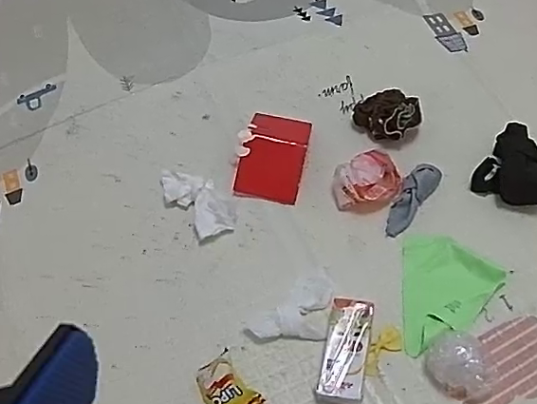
Cropping in from just one edge, from which edge, top or bottom, would the yellow snack packet at (229, 396) survive longer than the red envelope?
a. bottom
b. top
Answer: b
If you scatter-plot the objects' pixel coordinates on matplotlib's default y-up axes without inverting them, which of the red envelope or the yellow snack packet at (229, 396) is plotted lower?
a. the red envelope
b. the yellow snack packet
Answer: a
